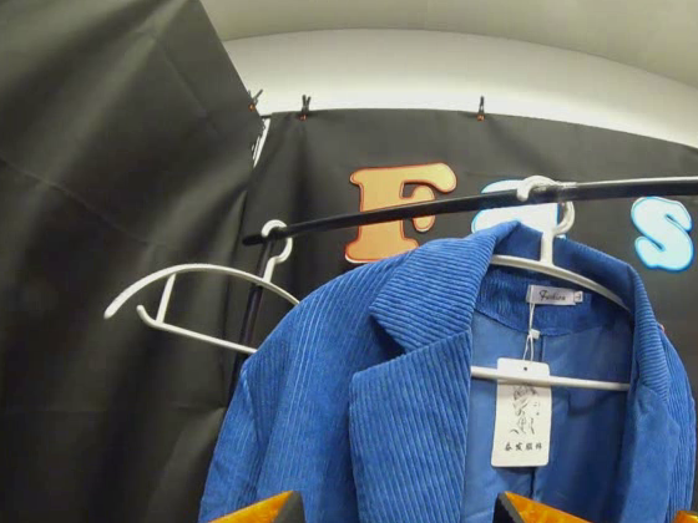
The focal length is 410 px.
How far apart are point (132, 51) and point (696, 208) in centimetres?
141.0

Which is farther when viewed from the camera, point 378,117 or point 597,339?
point 378,117

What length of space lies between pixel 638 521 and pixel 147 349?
0.869 meters

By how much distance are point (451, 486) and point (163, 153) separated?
33.89 inches

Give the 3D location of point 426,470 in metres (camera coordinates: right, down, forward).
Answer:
(0.038, 0.123, 0.178)

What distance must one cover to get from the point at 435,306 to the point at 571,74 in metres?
2.367

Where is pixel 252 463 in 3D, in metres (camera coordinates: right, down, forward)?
(-0.063, 0.135, 0.206)

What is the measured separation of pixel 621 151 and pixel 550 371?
1038 millimetres

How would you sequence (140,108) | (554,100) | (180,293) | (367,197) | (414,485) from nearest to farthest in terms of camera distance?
1. (414,485)
2. (140,108)
3. (180,293)
4. (367,197)
5. (554,100)

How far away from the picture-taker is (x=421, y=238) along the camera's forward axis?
0.963 metres

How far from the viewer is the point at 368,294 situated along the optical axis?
25.5 cm

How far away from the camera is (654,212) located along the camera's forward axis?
811 millimetres

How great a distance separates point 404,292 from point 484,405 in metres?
0.113

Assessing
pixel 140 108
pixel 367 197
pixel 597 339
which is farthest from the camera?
pixel 367 197

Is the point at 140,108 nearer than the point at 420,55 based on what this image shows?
Yes

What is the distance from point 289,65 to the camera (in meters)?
2.091

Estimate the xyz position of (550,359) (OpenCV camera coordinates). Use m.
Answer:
(0.160, 0.087, 0.279)

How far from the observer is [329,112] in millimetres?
1266

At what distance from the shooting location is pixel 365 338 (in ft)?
0.801

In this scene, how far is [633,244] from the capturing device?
0.799 metres

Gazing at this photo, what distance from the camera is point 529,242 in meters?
0.292

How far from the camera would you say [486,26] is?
197.9 centimetres

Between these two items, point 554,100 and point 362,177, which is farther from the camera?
point 554,100
